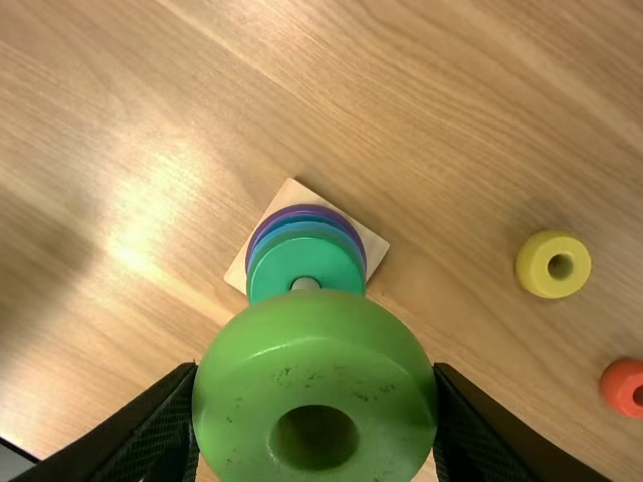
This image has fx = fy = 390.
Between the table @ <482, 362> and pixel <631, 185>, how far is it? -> 168 millimetres.
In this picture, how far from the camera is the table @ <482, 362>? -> 298 millimetres.
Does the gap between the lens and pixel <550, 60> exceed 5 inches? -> Yes.
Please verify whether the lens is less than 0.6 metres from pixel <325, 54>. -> Yes.
